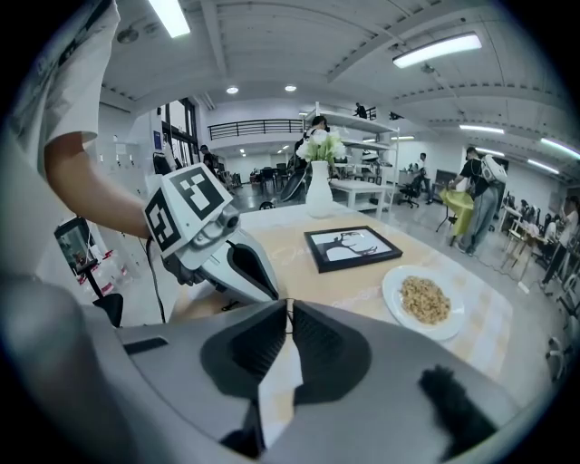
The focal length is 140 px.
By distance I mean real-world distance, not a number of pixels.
Question: Calculate the distance from pixel (183, 143) to pixel (370, 159).
Answer: 565 cm

Question: what's the gap in depth from pixel (370, 185) to pixel (412, 218)
Answer: 89 cm

Question: Nearer to camera: pixel (390, 308), or pixel (370, 159)?
Answer: pixel (390, 308)

Question: Check: pixel (191, 257) nearer than 8 cm to camera? Return a boolean.
Answer: false

Question: Need depth of pixel (376, 130) from the camera.
Answer: 231 cm

Question: Pixel (412, 218) to pixel (376, 130), how far?
Answer: 216 cm

Question: Please give distance of pixel (191, 257) from pixel (390, 308).
Answer: 26 cm

